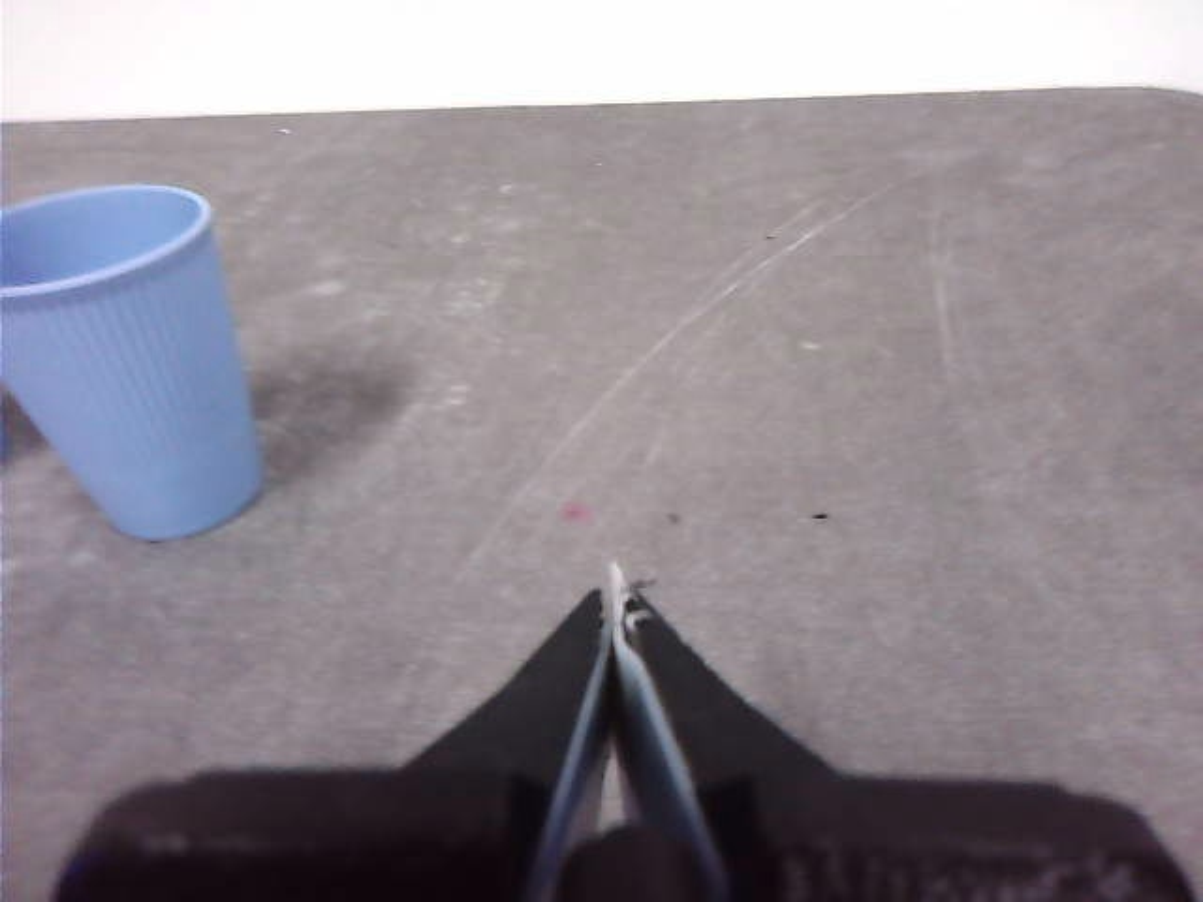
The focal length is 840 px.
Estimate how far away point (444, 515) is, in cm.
31.4
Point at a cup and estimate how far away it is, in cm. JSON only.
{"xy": [119, 348], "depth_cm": 25.5}
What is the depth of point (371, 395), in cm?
38.0
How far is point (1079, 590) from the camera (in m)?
0.268
